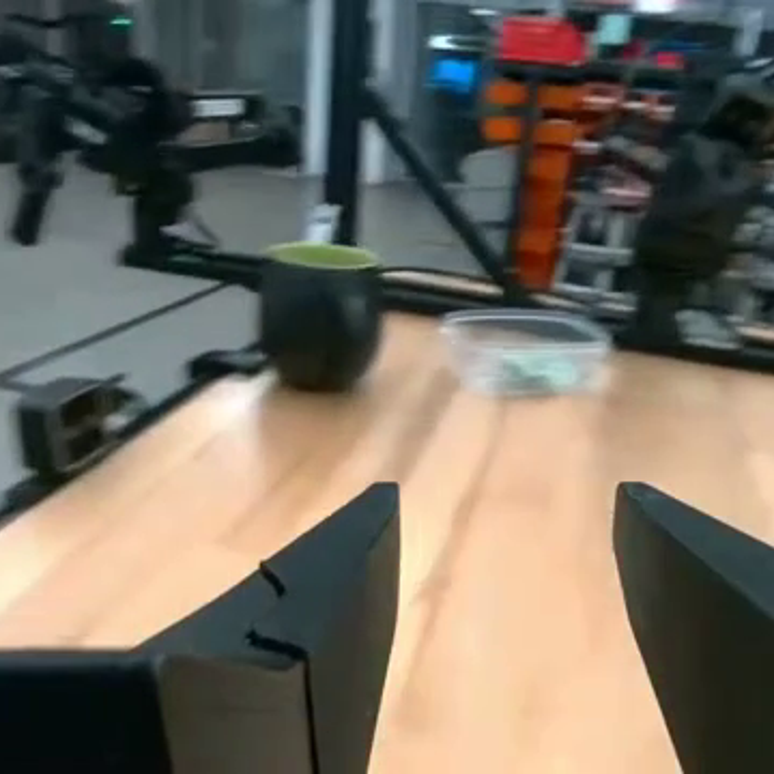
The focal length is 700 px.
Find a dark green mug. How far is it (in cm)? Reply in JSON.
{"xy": [321, 282], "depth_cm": 51.4}
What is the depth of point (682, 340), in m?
0.735
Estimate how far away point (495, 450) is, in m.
0.489
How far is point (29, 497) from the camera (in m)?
0.376
